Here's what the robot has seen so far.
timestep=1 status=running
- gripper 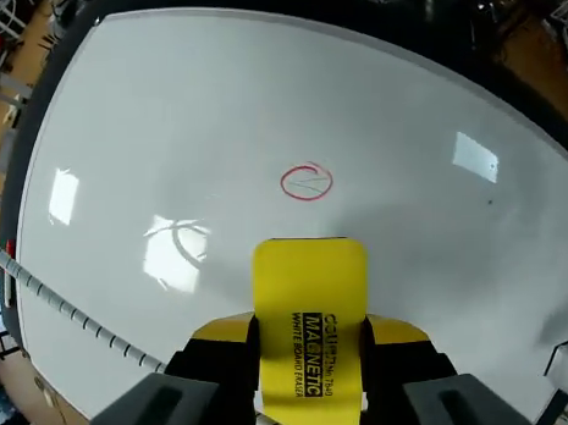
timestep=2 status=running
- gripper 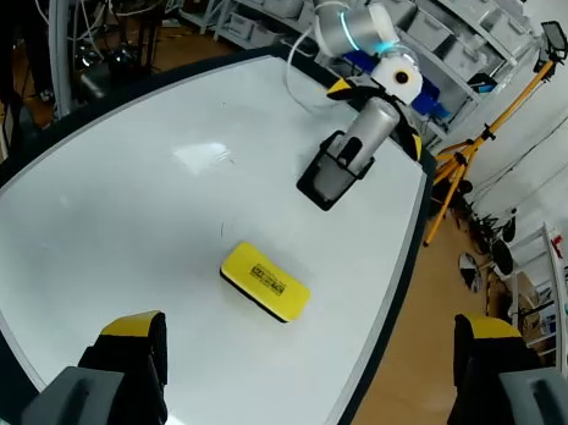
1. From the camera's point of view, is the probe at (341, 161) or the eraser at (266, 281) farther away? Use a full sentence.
Measured from the camera, the farther of the eraser at (266, 281) and the probe at (341, 161) is the probe.
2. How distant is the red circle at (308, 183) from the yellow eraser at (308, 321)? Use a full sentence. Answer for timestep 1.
A straight line from the yellow eraser at (308, 321) to the red circle at (308, 183) would be 4.7 inches long.
